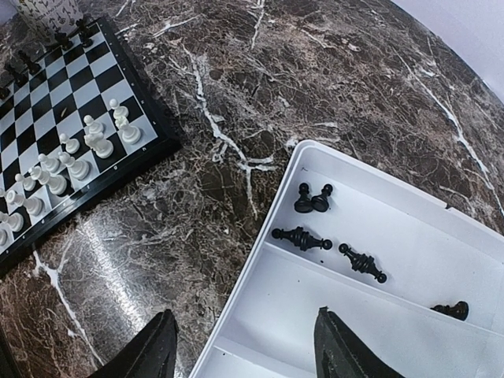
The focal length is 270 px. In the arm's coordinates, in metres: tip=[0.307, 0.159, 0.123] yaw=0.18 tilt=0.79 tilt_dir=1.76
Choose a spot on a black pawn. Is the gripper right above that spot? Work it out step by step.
Black pawn: pixel (363, 263)
Where the gripper would land: (248, 304)
Error right in the image ≈ 0.090 m
Error up in the image ≈ 0.027 m
Image right, in the arm's axes = (cos(yaw), sin(yaw)) = (cos(0.18), sin(0.18)) = (0.984, 0.179)
Image up, in the arm's axes = (-sin(yaw), cos(yaw)) = (-0.179, 0.984)
Move = error right * image right + error up * image up = 0.090 * (0.984, 0.179) + 0.027 * (-0.179, 0.984) = (0.084, 0.043) m
Goal = tip + move = (0.307, 0.159) + (0.084, 0.043) = (0.391, 0.202) m
Distance to move = sqrt(0.084^2 + 0.043^2) = 0.094 m
Lined up (within 0.02 m)? 0.094 >= 0.02, so no
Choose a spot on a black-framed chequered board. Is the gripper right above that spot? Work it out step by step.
Black-framed chequered board: pixel (75, 84)
Where the gripper would land: (248, 304)
Error right in the image ≈ -0.204 m
Error up in the image ≈ 0.226 m
Image right, in the arm's axes = (cos(yaw), sin(yaw)) = (cos(0.18), sin(0.18)) = (0.984, 0.179)
Image up, in the arm's axes = (-sin(yaw), cos(yaw)) = (-0.179, 0.984)
Move = error right * image right + error up * image up = -0.204 * (0.984, 0.179) + 0.226 * (-0.179, 0.984) = (-0.241, 0.186) m
Goal = tip + move = (0.307, 0.159) + (-0.241, 0.186) = (0.066, 0.345) m
Distance to move = sqrt((-0.241)^2 + 0.186^2) = 0.304 m
Lined up (within 0.02 m)? 0.304 >= 0.02, so no
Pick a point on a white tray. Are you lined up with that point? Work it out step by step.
White tray: pixel (439, 257)
Where the gripper would land: (248, 304)
Error right in the image ≈ 0.175 m
Error up in the image ≈ 0.024 m
Image right, in the arm's axes = (cos(yaw), sin(yaw)) = (cos(0.18), sin(0.18)) = (0.984, 0.179)
Image up, in the arm's axes = (-sin(yaw), cos(yaw)) = (-0.179, 0.984)
Move = error right * image right + error up * image up = 0.175 * (0.984, 0.179) + 0.024 * (-0.179, 0.984) = (0.168, 0.055) m
Goal = tip + move = (0.307, 0.159) + (0.168, 0.055) = (0.475, 0.214) m
Distance to move = sqrt(0.168^2 + 0.055^2) = 0.177 m
Lined up (within 0.02 m)? 0.177 >= 0.02, so no
